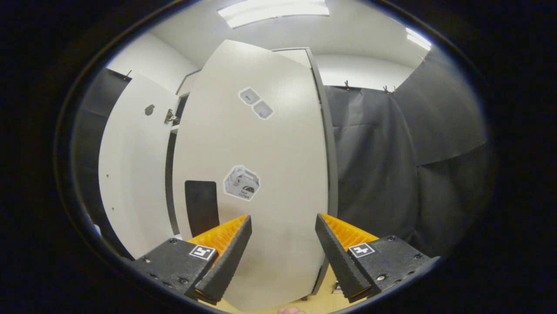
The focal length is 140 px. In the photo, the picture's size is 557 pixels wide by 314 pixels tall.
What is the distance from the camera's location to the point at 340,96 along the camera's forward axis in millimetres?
483

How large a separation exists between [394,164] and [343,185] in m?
0.248

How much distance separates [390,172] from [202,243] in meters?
0.601

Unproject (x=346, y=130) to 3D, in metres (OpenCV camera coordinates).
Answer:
(0.247, -0.123, 0.459)

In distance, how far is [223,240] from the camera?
0.086 m

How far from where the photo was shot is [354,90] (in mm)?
476

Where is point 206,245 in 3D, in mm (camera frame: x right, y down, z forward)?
(-52, 69, 72)

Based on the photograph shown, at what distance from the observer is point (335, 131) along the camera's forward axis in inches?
18.38

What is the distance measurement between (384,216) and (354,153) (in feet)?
1.108

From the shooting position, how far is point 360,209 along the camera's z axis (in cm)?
43.4

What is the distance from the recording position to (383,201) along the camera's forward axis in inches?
16.45

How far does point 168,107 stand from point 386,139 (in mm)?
680

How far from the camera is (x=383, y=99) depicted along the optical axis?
441 mm

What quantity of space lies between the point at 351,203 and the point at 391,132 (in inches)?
14.40

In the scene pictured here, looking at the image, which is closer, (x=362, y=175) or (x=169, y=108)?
(x=169, y=108)

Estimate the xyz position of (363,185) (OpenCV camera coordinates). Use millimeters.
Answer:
(308, 105, 438)

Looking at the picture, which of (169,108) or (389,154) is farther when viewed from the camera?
(389,154)

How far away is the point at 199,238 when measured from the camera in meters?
0.079

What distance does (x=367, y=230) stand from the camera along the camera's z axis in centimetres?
41.7

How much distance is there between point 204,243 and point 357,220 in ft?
1.775

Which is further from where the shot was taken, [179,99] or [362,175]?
[362,175]
